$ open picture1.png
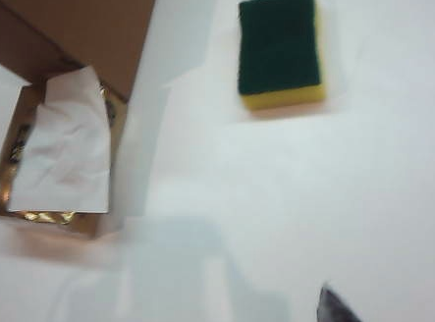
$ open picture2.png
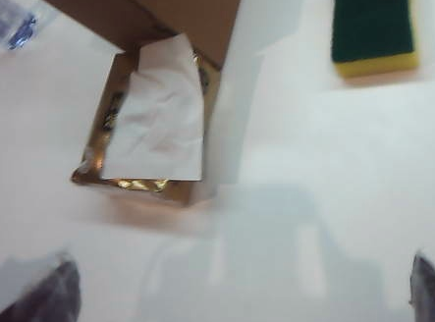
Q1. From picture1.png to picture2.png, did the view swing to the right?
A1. no

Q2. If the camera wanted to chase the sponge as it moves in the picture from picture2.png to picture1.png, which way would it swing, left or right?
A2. left

